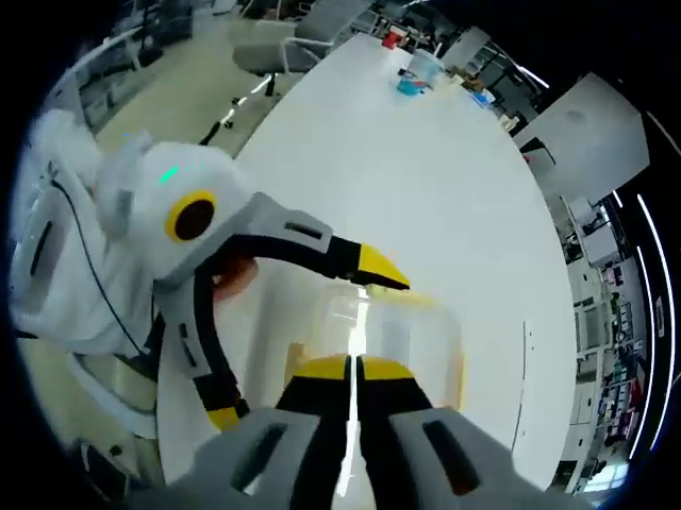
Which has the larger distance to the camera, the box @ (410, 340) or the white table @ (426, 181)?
the white table
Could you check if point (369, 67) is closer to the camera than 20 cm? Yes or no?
no
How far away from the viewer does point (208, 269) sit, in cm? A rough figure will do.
~12 cm
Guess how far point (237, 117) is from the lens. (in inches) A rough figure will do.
~45 in
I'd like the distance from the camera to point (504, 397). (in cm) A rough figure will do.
~27 cm
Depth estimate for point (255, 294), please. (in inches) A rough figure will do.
~8 in
